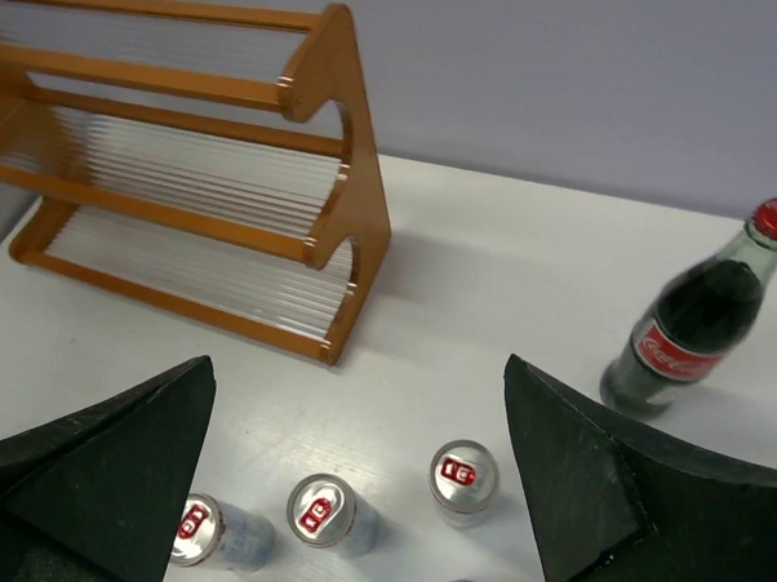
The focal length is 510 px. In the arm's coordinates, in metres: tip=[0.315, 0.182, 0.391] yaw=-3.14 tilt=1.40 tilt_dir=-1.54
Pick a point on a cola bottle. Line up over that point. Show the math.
Cola bottle: pixel (706, 309)
Going straight down, the gripper lands at: (437, 523)
Error right in the picture ≈ 0.190 m
Error up in the picture ≈ 0.102 m
Picture right, in the arm's axes = (cos(yaw), sin(yaw)) = (cos(-3.14), sin(-3.14)) = (-1.000, -0.002)
Picture up, in the arm's axes = (-sin(yaw), cos(yaw)) = (0.002, -1.000)
Move = error right · picture right + error up · picture up = 0.190 · (-1.000, -0.002) + 0.102 · (0.002, -1.000) = (-0.190, -0.102) m
New position = tip + move = (0.315, 0.182) + (-0.190, -0.102) = (0.125, 0.080) m
Length of the move = √((-0.190)² + (-0.102)²) = 0.216 m
Lined up already (within 0.02 m)? 0.216 ≥ 0.02, so no
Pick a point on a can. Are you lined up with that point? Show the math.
Can: pixel (328, 515)
Going straight down, the gripper lands at: (437, 523)
Error right in the picture ≈ -0.071 m
Error up in the picture ≈ -0.009 m
Picture right, in the arm's axes = (cos(yaw), sin(yaw)) = (cos(-3.14), sin(-3.14)) = (-1.000, -0.002)
Picture up, in the arm's axes = (-sin(yaw), cos(yaw)) = (0.002, -1.000)
Move = error right · picture right + error up · picture up = -0.071 · (-1.000, -0.002) + (-0.009) · (0.002, -1.000) = (0.071, 0.009) m
New position = tip + move = (0.315, 0.182) + (0.071, 0.009) = (0.386, 0.191) m
Length of the move = √(0.071² + 0.009²) = 0.072 m
Lined up (within 0.02 m)? 0.072 ≥ 0.02, so no
